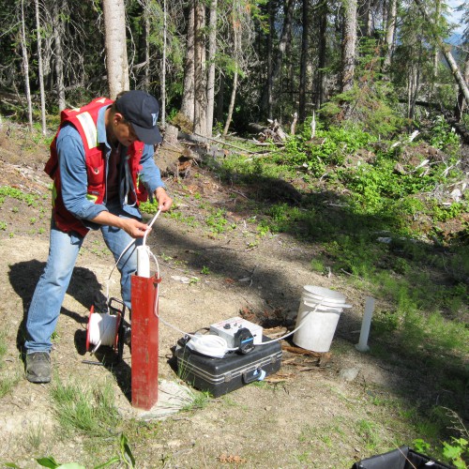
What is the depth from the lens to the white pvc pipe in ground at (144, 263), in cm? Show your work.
Edge pixels: (143, 245), (143, 277)
Physical span across the line of sight ≈ 20.7 cm
Span in the image = 277 - 245 = 32 px
Focal length ≈ 510 px
Depth = focal length × physical span / span in the image = 510 × 20.7 / 32 = 329.9 cm
